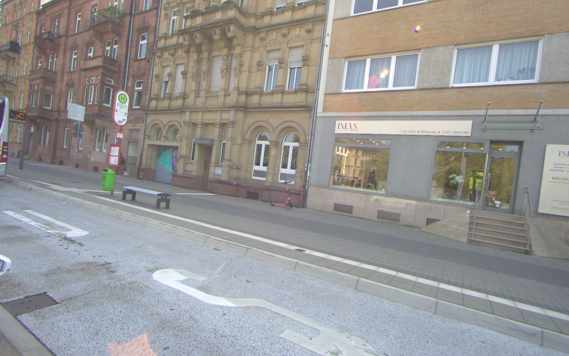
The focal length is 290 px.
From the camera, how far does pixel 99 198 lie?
9016 millimetres

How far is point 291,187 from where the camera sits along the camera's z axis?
48.8ft

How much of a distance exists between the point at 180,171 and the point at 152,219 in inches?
483

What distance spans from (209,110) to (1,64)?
1545 inches

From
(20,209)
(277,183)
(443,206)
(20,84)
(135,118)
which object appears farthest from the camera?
(20,84)

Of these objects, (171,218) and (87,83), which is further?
(87,83)

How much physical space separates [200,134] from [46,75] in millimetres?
21753

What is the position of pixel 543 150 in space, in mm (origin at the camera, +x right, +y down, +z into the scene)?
(8620, -1149, 9786)

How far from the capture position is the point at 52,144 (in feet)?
93.3

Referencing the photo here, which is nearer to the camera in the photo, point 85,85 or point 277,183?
point 277,183

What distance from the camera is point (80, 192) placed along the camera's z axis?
9900 mm

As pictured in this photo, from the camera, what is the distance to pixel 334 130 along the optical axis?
13710 millimetres

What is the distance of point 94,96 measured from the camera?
74.5 ft

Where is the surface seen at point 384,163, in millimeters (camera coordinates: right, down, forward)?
(6067, -1359, 18005)

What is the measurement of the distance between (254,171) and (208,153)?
3869 mm

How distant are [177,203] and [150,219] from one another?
14.5ft

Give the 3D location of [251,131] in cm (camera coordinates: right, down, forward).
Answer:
(-191, -289, 1623)

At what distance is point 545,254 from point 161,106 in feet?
70.7

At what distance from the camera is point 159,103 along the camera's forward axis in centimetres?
2067

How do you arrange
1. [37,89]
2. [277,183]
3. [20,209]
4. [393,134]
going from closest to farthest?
[20,209] → [393,134] → [277,183] → [37,89]

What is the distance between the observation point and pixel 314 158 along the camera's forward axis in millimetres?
14163

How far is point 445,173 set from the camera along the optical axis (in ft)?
53.5

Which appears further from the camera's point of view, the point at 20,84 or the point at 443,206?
the point at 20,84
